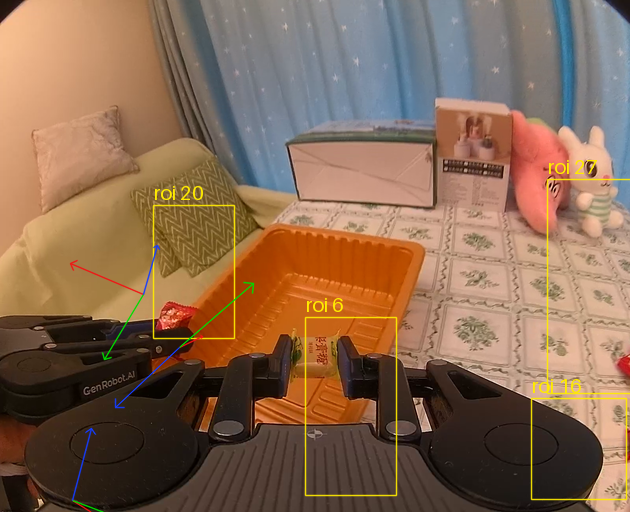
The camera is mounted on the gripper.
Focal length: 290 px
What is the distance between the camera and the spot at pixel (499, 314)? That's 29.3 centimetres.
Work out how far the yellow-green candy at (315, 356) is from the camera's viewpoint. Depth: 12.7 centimetres.
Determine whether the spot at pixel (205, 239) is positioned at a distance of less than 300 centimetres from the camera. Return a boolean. true
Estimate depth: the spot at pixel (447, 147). It's 42.2 centimetres away.
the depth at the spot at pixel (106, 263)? Close to 96.6 centimetres.
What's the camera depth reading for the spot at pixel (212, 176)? I'd say 110.5 centimetres.
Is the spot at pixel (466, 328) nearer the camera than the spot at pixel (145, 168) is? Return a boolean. true
